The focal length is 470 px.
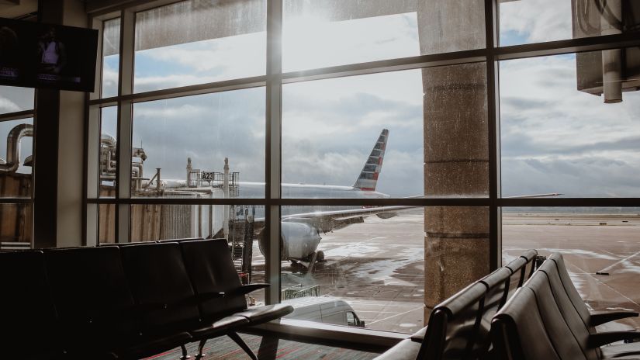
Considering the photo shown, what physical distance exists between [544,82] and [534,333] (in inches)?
109

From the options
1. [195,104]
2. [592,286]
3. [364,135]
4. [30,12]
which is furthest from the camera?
[30,12]

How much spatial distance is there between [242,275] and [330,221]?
3.61 feet

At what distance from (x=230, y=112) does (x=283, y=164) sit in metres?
0.83

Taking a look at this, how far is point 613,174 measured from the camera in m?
3.20

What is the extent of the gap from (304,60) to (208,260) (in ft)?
6.50

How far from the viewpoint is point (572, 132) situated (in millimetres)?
3363

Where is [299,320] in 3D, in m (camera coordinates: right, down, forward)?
(-0.18, 1.23, 4.13)

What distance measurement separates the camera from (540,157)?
3445mm

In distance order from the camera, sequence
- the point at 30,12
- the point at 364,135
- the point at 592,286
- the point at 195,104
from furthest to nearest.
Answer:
the point at 30,12
the point at 195,104
the point at 364,135
the point at 592,286

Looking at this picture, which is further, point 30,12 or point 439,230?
point 30,12

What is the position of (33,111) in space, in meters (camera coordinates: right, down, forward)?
(-3.71, -0.89, 6.11)

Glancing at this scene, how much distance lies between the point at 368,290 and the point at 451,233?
0.87 metres

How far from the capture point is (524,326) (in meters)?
1.09

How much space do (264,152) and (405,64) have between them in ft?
4.99

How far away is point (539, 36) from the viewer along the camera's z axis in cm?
342

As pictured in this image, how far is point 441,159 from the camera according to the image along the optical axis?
3.75 meters

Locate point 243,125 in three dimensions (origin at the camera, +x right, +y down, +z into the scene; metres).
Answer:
(-0.76, -0.54, 4.64)

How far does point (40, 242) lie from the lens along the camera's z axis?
545 cm

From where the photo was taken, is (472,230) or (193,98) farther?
(193,98)

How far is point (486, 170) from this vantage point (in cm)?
358

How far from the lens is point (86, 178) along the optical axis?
5.55 meters

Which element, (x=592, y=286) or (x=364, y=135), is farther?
(x=364, y=135)
